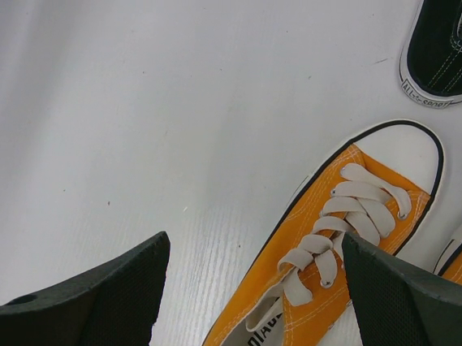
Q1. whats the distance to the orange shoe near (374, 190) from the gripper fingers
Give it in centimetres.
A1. ~10.0 cm.

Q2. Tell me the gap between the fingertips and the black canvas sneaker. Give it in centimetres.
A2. ~17.2 cm.

